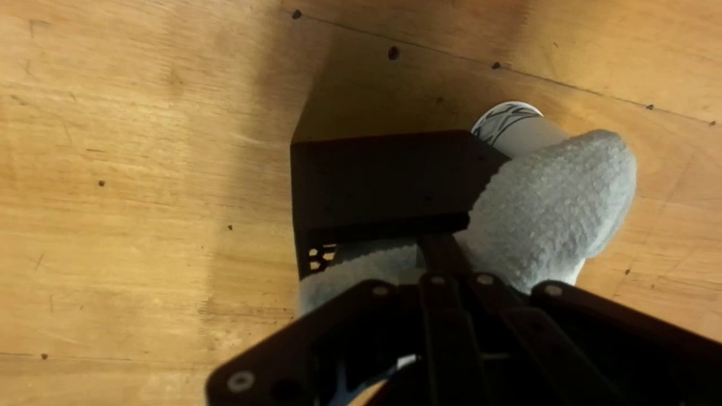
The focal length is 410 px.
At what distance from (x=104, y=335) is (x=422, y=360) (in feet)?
1.141

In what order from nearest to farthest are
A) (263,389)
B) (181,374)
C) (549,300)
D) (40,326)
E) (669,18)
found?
(263,389) < (549,300) < (669,18) < (40,326) < (181,374)

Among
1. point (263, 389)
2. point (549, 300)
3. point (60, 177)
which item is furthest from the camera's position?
point (60, 177)

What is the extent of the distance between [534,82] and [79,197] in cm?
34.3

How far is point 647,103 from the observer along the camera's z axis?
338mm

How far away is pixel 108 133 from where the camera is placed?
279mm

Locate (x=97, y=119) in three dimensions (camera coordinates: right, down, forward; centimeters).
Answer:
(-17.6, -5.7, 27.5)

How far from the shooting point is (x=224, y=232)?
32.4 centimetres

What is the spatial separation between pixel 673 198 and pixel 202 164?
41.4cm

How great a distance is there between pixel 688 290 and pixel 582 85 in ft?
0.923

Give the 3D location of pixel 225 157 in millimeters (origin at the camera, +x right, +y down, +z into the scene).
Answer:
(-99, -35, 300)

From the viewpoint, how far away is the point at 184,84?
27.4 centimetres

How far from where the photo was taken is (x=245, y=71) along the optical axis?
27.7 cm

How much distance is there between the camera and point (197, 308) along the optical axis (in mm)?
349

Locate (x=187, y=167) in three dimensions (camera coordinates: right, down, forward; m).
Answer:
(-0.126, -0.028, 0.298)

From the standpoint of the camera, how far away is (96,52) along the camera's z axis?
258 mm

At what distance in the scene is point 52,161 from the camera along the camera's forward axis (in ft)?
0.922

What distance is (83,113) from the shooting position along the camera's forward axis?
0.271 meters

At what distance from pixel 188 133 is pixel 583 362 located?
0.275 m

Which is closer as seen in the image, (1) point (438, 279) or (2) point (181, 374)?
(1) point (438, 279)

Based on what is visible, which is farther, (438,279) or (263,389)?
(438,279)

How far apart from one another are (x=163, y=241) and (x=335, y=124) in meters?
0.160

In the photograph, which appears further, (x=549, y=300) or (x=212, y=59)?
(x=212, y=59)
